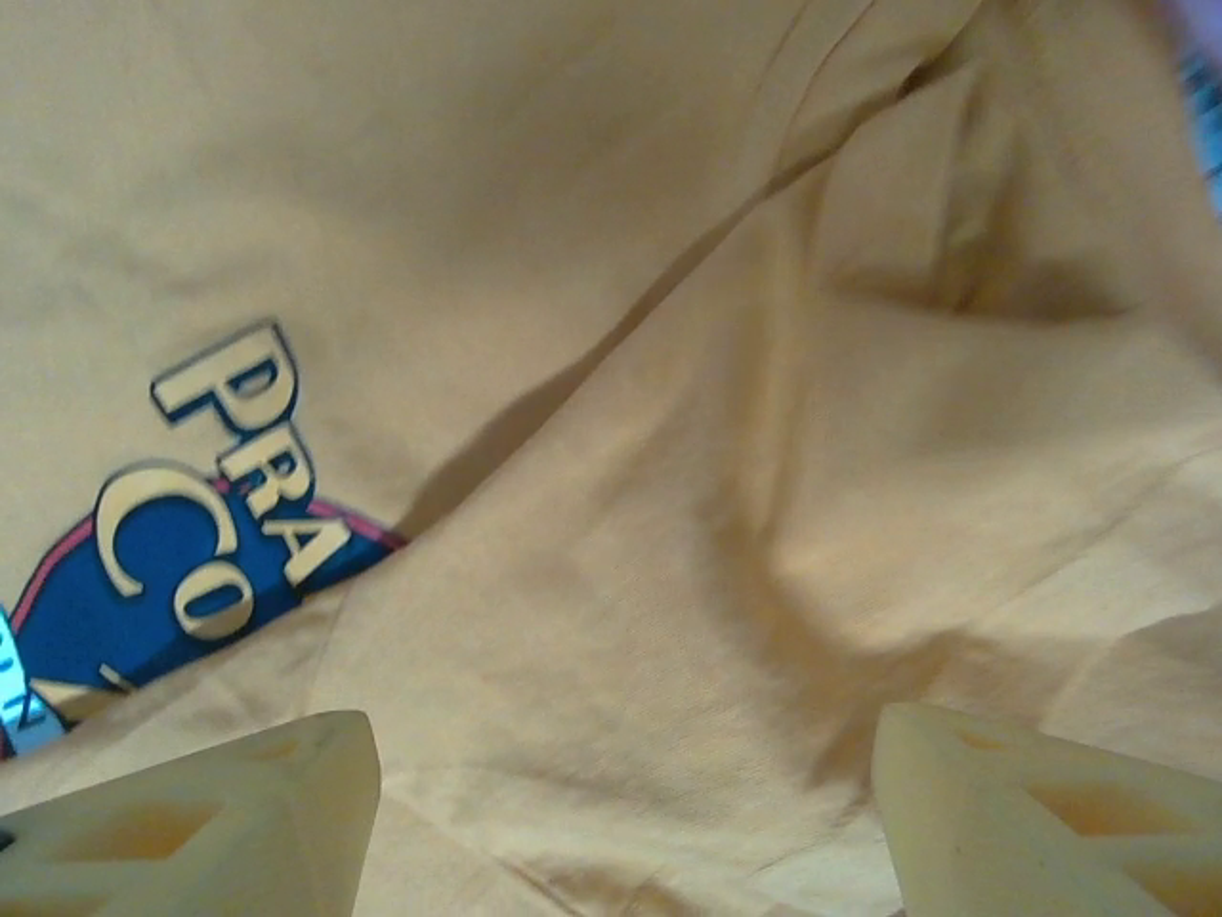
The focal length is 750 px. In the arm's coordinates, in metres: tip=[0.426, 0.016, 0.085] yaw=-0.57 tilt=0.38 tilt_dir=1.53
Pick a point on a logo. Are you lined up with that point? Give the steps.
Logo: pixel (184, 558)
Going straight down, the gripper lands at: (684, 590)
Gap right in the image ≈ -0.122 m
Gap up in the image ≈ 0.004 m
Image right, in the arm's axes = (cos(yaw), sin(yaw)) = (cos(-0.57), sin(-0.57)) = (0.842, -0.540)
Image up, in the arm's axes = (-sin(yaw), cos(yaw)) = (0.540, 0.842)
Move = gap right · image right + gap up · image up = -0.122 · (0.842, -0.540) + 0.004 · (0.540, 0.842) = (-0.101, 0.069) m
New position = tip + move = (0.426, 0.016) + (-0.101, 0.069) = (0.325, 0.085) m
Distance to move = √((-0.101)² + 0.069²) = 0.122 m
Lined up (within 0.02 m)? 0.122 ≥ 0.02, so no
